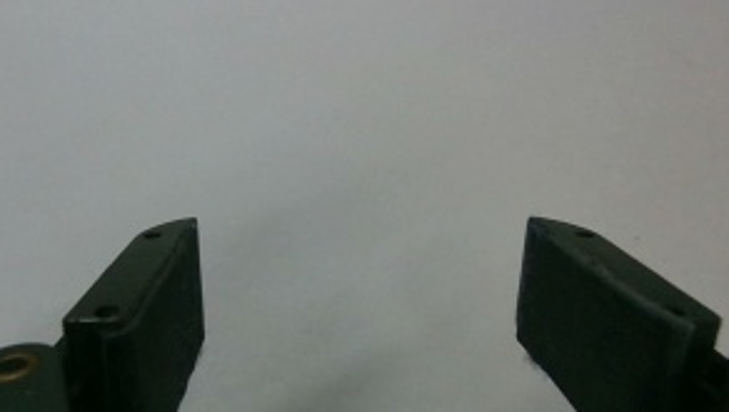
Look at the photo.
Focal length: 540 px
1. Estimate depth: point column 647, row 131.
0.201 m.
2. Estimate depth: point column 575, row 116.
0.204 m.
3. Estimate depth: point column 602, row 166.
0.190 m.
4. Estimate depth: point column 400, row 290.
0.157 m.
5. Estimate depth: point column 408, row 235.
0.169 m.
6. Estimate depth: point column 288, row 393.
0.138 m.
